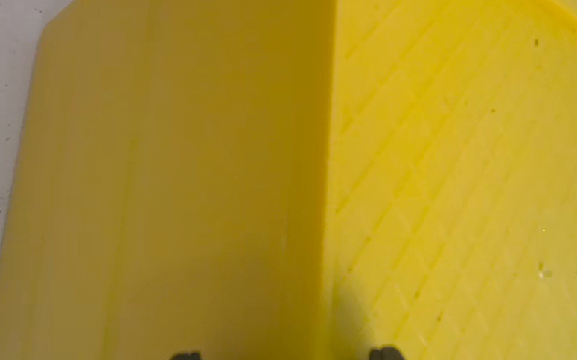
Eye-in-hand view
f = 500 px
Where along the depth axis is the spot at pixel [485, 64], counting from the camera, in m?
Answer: Roughly 0.13 m from the viewpoint.
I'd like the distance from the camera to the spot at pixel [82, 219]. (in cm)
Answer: Around 17 cm.
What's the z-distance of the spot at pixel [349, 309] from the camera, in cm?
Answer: Estimated at 9 cm.
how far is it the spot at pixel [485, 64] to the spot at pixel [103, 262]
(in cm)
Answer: Just about 12 cm.
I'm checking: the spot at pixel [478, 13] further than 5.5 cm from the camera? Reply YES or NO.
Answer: YES
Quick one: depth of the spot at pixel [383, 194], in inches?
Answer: 4 in from the camera.
